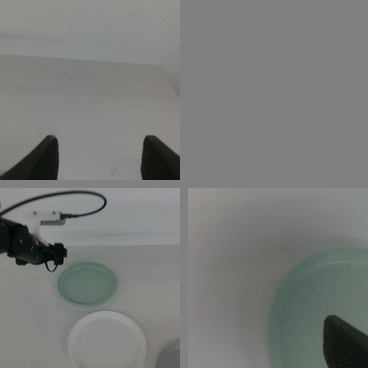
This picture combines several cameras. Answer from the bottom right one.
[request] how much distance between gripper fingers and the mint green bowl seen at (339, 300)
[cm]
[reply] 12.9 centimetres
